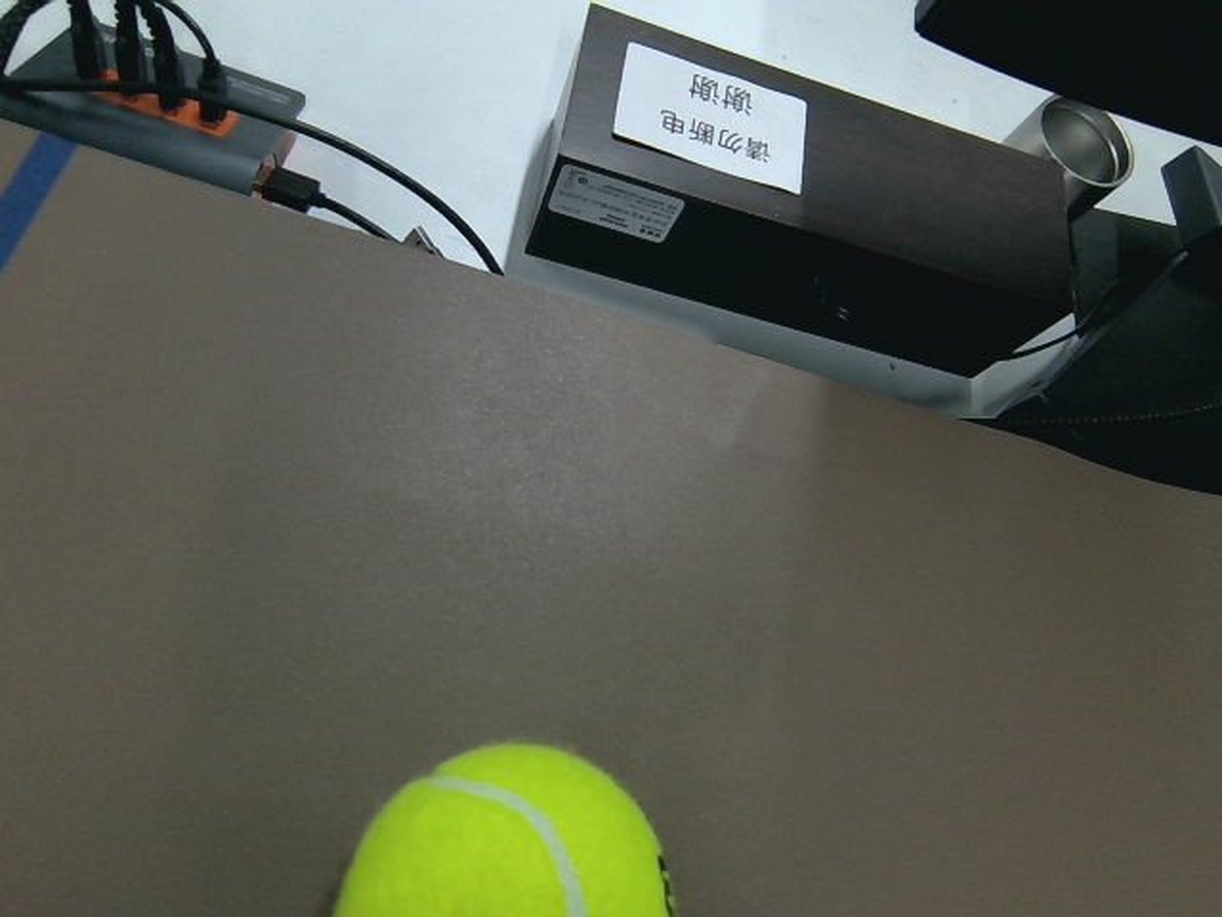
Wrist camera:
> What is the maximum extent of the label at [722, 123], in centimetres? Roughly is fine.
8 cm
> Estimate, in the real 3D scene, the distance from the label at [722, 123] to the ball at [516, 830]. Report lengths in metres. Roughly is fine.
0.29 m
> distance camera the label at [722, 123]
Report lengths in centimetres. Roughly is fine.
36 cm
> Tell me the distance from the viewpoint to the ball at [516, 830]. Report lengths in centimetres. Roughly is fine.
16 cm
